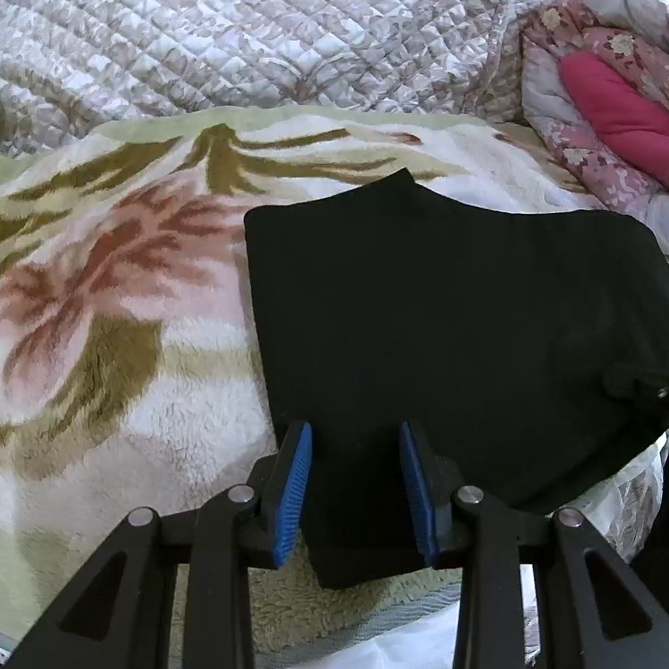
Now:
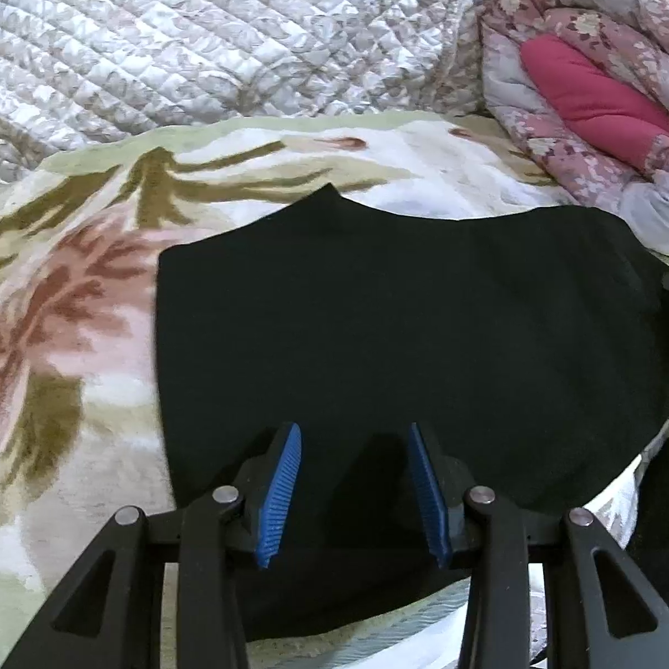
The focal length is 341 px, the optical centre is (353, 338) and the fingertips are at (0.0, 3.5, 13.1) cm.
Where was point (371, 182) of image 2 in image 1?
[433, 174]
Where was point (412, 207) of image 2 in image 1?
[471, 200]
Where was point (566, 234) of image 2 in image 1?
[607, 236]
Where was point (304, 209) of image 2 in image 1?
[381, 189]
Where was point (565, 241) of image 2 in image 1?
[607, 242]
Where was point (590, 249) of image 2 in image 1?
[625, 250]
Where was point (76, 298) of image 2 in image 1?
[152, 248]
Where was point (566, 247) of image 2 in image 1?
[606, 246]
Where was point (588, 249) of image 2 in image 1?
[624, 249]
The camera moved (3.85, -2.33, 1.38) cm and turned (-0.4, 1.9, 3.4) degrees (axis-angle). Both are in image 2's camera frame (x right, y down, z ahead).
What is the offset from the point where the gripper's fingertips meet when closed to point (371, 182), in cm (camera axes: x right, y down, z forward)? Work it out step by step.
In image 1: (433, 174)
Lens distortion: too large to triangulate
Depth by eye ≈ 26.1 cm
Right of the camera ≈ 1.5 cm
Down from the camera ≈ -12.9 cm
Offset = (right, down, depth) − fingertips = (1.5, -12.9, 26.1) − (0.0, 3.5, 13.1) = (1.5, -16.4, 13.0) cm
Between the fingers? no
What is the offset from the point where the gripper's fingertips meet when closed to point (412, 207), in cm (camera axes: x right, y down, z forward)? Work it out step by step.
In image 1: (471, 200)
Lens distortion: too large to triangulate
Depth by eye ≈ 25.6 cm
Right of the camera ≈ 4.8 cm
Down from the camera ≈ -10.6 cm
Offset = (right, down, depth) − fingertips = (4.8, -10.6, 25.6) − (0.0, 3.5, 13.1) = (4.8, -14.1, 12.5) cm
Between the fingers? no
